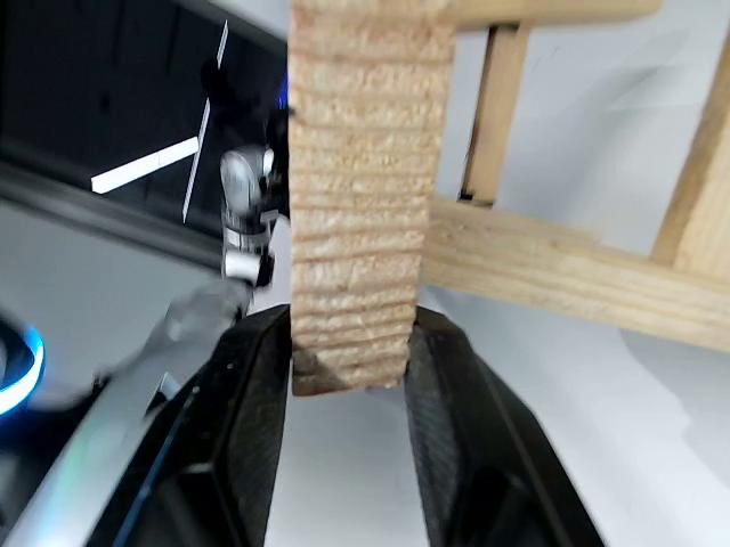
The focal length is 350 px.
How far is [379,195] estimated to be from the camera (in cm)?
7.6

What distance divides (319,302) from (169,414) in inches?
1.42

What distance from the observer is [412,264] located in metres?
0.081

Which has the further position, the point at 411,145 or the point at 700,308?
the point at 700,308

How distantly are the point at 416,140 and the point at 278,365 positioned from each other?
0.059 meters

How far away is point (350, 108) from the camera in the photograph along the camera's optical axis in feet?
0.233

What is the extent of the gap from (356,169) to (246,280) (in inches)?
15.91

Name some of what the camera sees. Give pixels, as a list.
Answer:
- crossbar [546, 268]

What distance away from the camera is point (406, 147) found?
7.5 centimetres

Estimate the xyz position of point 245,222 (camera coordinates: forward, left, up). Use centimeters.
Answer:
(42.5, 14.0, 8.6)

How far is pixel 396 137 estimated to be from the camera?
0.242 feet

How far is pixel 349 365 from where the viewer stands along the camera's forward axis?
0.278 ft

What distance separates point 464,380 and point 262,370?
0.040 meters

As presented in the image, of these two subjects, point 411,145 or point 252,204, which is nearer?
point 411,145

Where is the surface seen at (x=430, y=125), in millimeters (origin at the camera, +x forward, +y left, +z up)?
(75, -15, 36)

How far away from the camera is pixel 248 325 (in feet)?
0.263

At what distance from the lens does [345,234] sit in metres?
0.077
